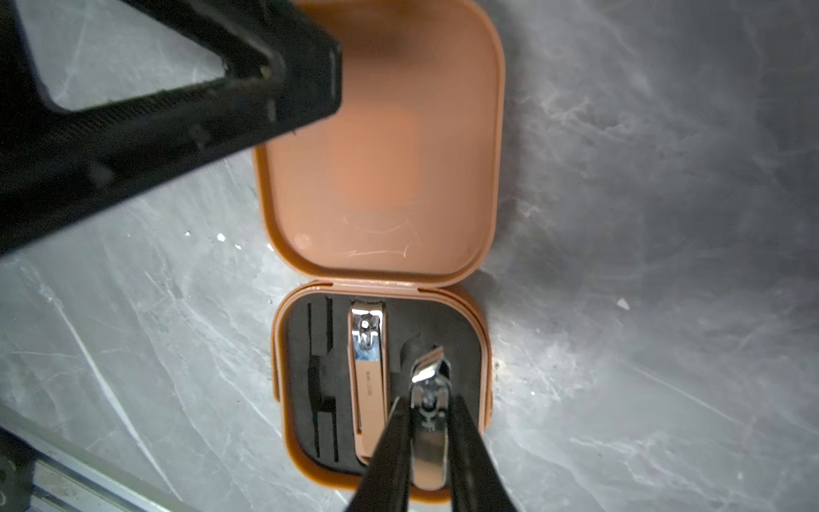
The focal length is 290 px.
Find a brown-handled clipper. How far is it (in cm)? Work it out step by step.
Location: (368, 315)
Edges: (350, 383), (387, 381)
Apparent size = √((387 - 350)² + (383 - 381)²) = 37 px
True size ≈ 1.8 cm
Depth = focal length · true size / apparent size = 290 · 1.8 / 37 = 14.1 cm
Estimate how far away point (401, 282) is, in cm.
13.5
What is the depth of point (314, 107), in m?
0.068
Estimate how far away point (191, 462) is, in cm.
19.1
